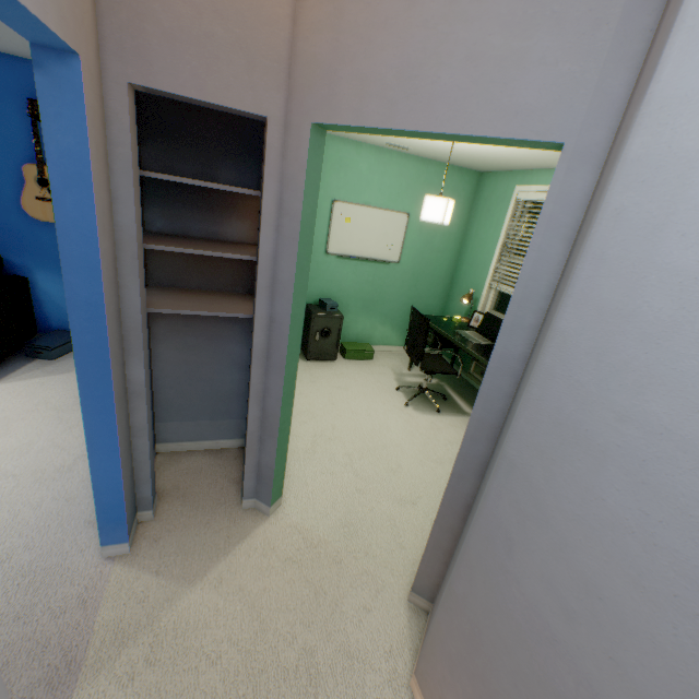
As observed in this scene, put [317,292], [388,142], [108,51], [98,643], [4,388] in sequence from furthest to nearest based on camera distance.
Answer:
[317,292] > [388,142] > [4,388] > [98,643] > [108,51]

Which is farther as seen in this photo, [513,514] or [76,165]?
[76,165]

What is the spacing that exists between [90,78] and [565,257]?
5.29 feet

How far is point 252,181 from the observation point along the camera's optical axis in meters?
1.99

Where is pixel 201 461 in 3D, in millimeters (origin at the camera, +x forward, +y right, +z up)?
(2486, -1053, -796)

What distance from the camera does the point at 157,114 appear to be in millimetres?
1749

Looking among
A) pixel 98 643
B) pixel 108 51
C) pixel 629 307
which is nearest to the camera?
pixel 629 307

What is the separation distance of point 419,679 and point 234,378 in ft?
6.18

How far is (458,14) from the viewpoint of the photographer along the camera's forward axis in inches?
42.4

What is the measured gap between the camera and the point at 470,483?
148 centimetres

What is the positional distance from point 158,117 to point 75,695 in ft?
8.18

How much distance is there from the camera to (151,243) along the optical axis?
1.64m

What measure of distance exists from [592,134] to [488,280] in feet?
11.2

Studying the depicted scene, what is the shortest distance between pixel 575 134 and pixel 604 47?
208 millimetres

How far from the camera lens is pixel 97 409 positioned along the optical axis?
4.80ft

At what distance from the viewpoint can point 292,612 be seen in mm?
1680

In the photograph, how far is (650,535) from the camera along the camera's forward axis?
683 millimetres

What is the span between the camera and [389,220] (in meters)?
4.30

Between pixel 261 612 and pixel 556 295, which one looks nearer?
pixel 556 295

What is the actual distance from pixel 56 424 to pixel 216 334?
1490mm

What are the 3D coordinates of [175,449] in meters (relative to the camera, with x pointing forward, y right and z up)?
(2.53, -1.26, -0.72)

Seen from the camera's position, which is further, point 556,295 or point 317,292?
point 317,292

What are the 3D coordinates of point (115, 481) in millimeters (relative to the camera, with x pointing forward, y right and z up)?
(1621, -1087, -610)
